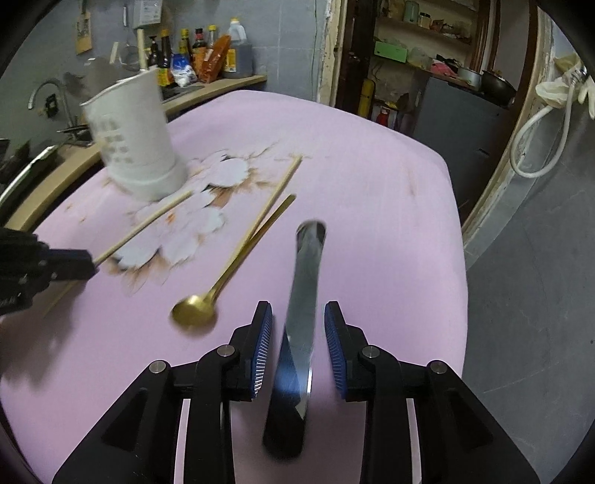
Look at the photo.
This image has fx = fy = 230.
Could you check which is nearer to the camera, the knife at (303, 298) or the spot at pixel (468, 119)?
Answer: knife at (303, 298)
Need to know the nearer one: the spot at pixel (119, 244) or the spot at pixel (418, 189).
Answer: spot at pixel (119, 244)
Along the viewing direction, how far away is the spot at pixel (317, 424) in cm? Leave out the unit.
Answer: 9.1
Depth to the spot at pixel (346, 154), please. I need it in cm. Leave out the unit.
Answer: 26.2
